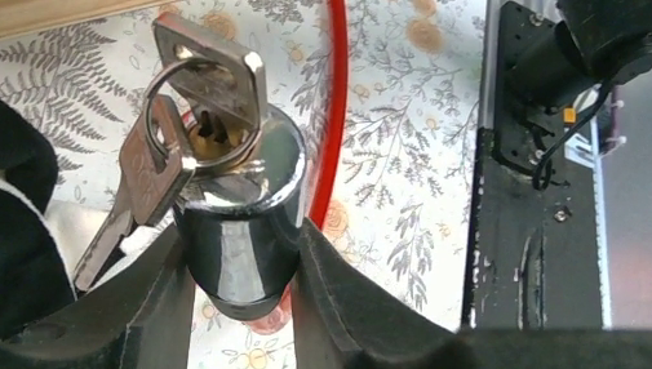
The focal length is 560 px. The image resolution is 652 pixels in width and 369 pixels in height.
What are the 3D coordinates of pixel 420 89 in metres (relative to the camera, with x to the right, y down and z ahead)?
(0.081, -0.084, 0.499)

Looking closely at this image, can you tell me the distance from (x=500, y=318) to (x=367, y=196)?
0.133m

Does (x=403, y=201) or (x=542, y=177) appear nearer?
(x=403, y=201)

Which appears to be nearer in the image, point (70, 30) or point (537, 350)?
point (537, 350)

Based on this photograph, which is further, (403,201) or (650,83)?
(650,83)

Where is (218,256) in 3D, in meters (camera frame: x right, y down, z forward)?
(-0.022, 0.015, 0.112)

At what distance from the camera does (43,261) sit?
0.257 m

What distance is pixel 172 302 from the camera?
0.091 metres

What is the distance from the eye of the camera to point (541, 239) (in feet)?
1.592

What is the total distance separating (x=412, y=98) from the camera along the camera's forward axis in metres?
0.490

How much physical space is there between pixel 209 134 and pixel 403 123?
384 mm

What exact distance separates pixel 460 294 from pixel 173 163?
0.367 metres

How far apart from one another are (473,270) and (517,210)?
75mm

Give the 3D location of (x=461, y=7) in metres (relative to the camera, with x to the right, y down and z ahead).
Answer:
(0.134, -0.179, 0.571)

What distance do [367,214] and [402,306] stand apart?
333mm

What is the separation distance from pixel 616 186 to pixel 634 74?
0.130m

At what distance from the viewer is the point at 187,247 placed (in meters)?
0.114

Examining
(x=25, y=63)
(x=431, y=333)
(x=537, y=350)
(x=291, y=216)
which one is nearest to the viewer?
(x=537, y=350)

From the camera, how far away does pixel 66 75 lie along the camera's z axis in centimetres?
35.9

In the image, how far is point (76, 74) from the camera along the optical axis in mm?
363

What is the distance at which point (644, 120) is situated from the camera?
61.3 centimetres

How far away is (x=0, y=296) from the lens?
24.3 centimetres

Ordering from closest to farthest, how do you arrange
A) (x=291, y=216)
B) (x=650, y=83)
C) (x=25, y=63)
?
(x=291, y=216)
(x=25, y=63)
(x=650, y=83)
